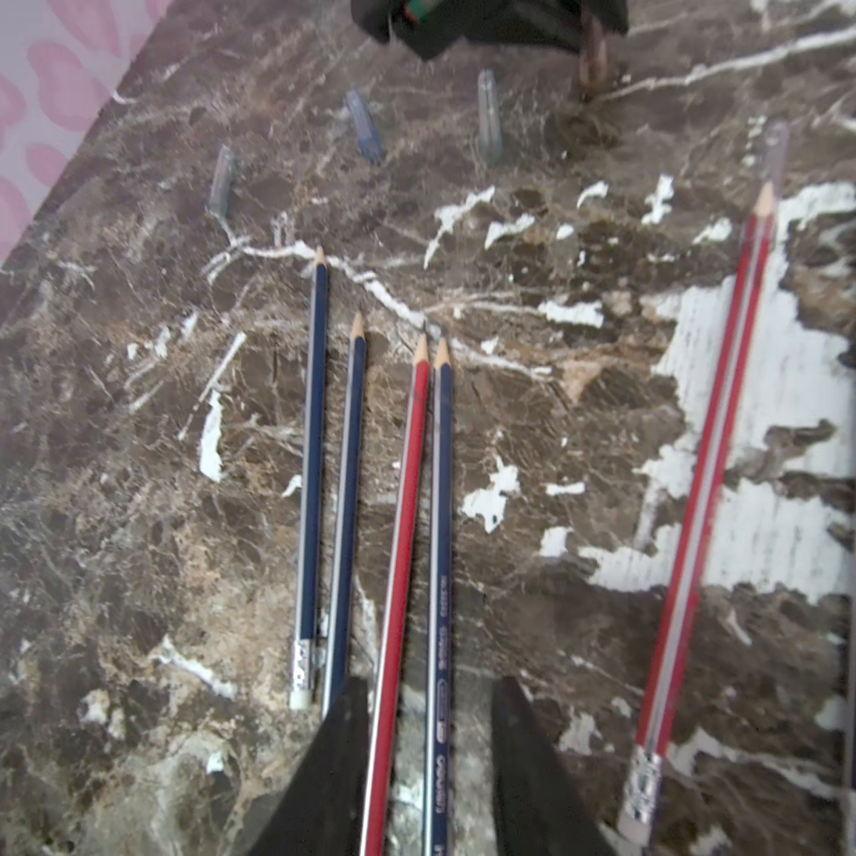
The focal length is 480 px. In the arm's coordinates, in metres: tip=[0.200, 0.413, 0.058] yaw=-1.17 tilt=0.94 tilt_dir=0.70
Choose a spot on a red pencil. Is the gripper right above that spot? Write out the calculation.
Red pencil: at (408, 497)
Going straight down, the gripper lands at: (494, 690)
Offset right in the image: about -0.026 m
Offset up in the image: about 0.054 m
Image right, in the arm's axes = (cos(yaw), sin(yaw)) = (cos(-1.17), sin(-1.17)) = (0.390, -0.921)
Image up, in the arm's axes = (-sin(yaw), cos(yaw)) = (0.921, 0.390)
Move = offset right * image right + offset up * image up = -0.026 * (0.390, -0.921) + 0.054 * (0.921, 0.390) = (0.040, 0.045) m
Target = tip + move = (0.200, 0.413) + (0.040, 0.045) = (0.240, 0.458) m
Distance to move = sqrt(0.040^2 + 0.045^2) = 0.060 m
Lined up (within 0.02 m)? 0.060 >= 0.02, so no
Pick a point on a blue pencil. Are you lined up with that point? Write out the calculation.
Blue pencil: at (312, 453)
Going straight down, the gripper lands at: (494, 690)
Offset right in the image: about -0.066 m
Offset up in the image: about 0.075 m
Image right, in the arm's axes = (cos(yaw), sin(yaw)) = (cos(-1.17), sin(-1.17)) = (0.390, -0.921)
Image up, in the arm's axes = (-sin(yaw), cos(yaw)) = (0.921, 0.390)
Move = offset right * image right + offset up * image up = -0.066 * (0.390, -0.921) + 0.075 * (0.921, 0.390) = (0.043, 0.090) m
Target = tip + move = (0.200, 0.413) + (0.043, 0.090) = (0.243, 0.503) m
Distance to move = sqrt(0.043^2 + 0.090^2) = 0.100 m
Lined up (within 0.02 m)? 0.100 >= 0.02, so no
